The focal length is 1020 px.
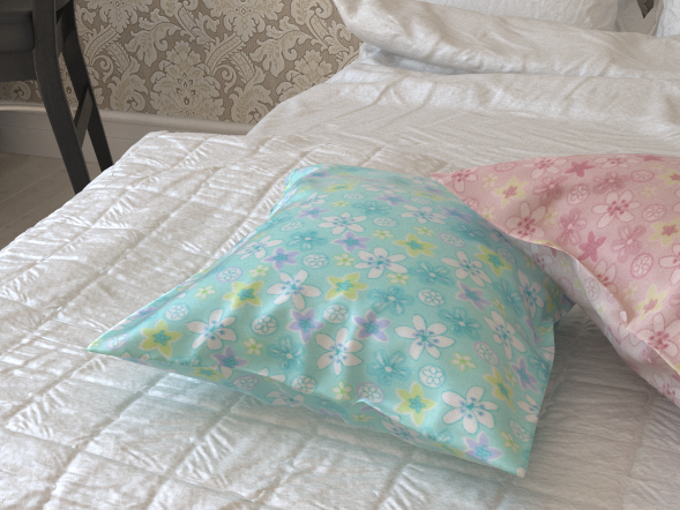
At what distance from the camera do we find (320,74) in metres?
2.54

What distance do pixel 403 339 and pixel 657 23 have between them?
4.63 ft

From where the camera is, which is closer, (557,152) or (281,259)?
(281,259)

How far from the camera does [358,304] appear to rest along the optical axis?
0.82 m

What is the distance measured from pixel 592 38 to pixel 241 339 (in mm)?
1151

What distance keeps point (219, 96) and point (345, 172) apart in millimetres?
1683

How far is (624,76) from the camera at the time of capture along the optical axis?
5.53 feet

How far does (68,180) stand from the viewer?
2777 mm

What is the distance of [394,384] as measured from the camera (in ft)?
2.60

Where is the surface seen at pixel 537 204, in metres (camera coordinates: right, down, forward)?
(0.17, -0.04, 0.87)

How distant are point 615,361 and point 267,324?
33 centimetres

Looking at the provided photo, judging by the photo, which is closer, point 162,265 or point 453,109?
point 162,265

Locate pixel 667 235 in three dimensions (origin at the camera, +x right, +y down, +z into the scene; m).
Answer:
(0.26, -0.01, 0.82)

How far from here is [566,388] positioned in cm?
90

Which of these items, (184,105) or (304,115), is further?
(184,105)

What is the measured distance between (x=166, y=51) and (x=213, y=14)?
0.18 meters

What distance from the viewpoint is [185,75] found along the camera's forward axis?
2.69 metres

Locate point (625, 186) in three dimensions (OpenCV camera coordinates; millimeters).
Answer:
(244, -58, 860)

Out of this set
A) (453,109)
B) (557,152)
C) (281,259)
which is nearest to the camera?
(281,259)

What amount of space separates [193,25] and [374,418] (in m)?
1.98

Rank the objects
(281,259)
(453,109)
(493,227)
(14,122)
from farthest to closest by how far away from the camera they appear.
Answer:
1. (14,122)
2. (453,109)
3. (493,227)
4. (281,259)

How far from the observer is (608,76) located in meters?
1.69

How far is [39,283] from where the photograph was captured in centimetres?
107
